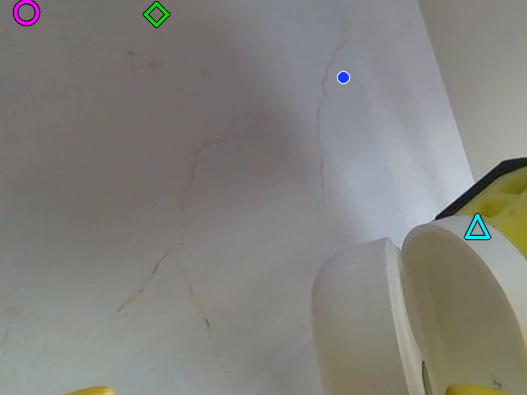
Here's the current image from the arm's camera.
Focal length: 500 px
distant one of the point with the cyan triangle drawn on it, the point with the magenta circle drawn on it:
point with the magenta circle drawn on it
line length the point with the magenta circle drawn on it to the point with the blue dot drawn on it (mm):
235
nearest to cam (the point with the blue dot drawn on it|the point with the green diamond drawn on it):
point with the green diamond drawn on it
